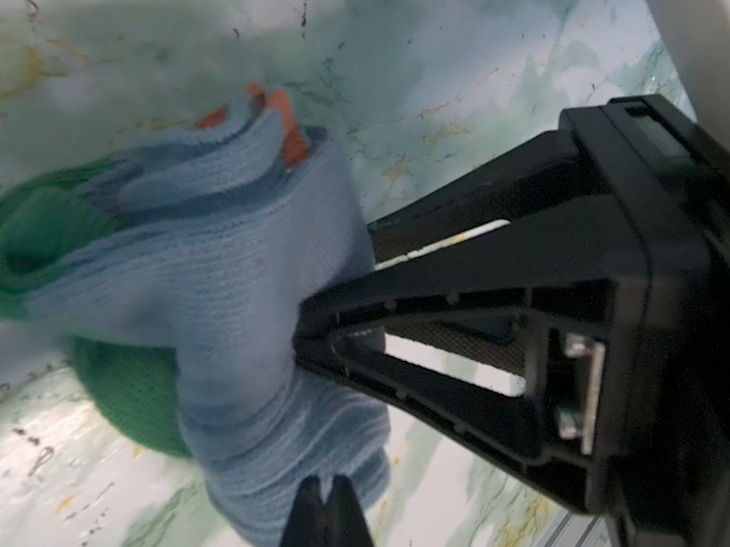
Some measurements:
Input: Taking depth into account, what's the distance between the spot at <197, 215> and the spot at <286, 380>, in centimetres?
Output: About 4.5 centimetres
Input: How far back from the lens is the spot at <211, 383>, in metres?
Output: About 0.104 metres
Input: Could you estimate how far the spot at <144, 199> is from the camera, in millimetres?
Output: About 93 millimetres
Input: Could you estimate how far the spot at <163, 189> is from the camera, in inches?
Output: About 3.6 inches
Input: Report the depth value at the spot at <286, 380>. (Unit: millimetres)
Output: About 118 millimetres
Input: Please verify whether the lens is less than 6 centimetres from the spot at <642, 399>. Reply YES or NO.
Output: NO
